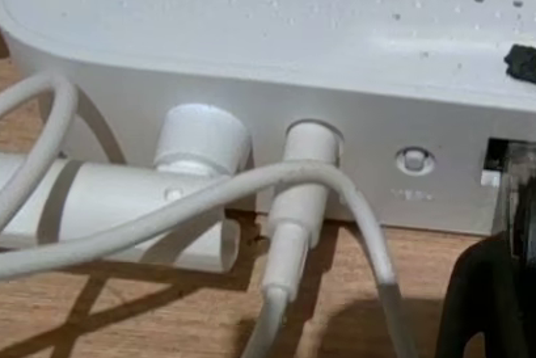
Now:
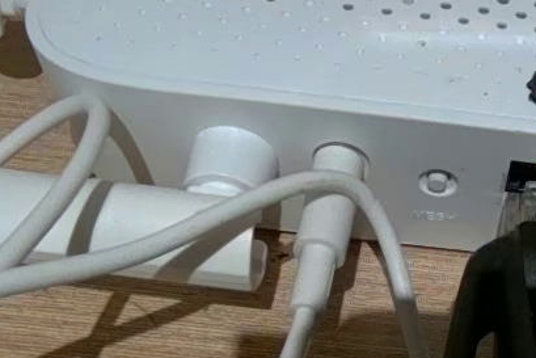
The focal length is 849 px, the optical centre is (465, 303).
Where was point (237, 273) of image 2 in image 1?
[208, 254]
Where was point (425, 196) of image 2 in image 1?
[402, 174]
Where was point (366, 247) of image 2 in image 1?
[343, 228]
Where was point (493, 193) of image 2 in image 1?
[472, 171]
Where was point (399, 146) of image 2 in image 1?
[373, 122]
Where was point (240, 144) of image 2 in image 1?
[211, 122]
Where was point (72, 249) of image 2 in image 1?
[43, 231]
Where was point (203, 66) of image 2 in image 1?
[172, 42]
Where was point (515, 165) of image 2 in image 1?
[493, 142]
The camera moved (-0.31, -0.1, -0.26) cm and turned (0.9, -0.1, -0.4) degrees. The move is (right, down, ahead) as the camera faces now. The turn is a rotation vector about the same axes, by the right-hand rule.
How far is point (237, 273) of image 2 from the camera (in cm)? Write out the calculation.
Same point in image 1: (208, 254)
Lens distortion: small
With the camera's turn undone = (208, 254) rotated by (-0.9, 0.1, 0.4) degrees = (210, 266)
Disparity in x = 210 - 237 = -27 px
Pixels from centre = 210 - 465 = -255 px
Depth = (focal length * move right - pixels from centre * move ahead) / disparity = (849 * (-0.31) - (-255) * (-0.26)) / (-27) = (-263.19 - 66.3) / (-27) = -329.49 / (-27) = 12.2 cm
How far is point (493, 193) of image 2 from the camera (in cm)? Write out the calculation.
Same point in image 1: (472, 171)
Lens distortion: small
With the camera's turn undone = (472, 171) rotated by (-0.9, 0.1, 0.4) degrees = (474, 185)
Disparity in x = 474 - 493 = -19 px
Pixels from centre = 474 - 465 = 9 px
Depth = (focal length * move right - pixels from centre * move ahead) / disparity = (849 * (-0.31) - 9 * (-0.26)) / (-19) = (-263.19 - (-2.34)) / (-19) = -260.85 / (-19) = 13.7 cm
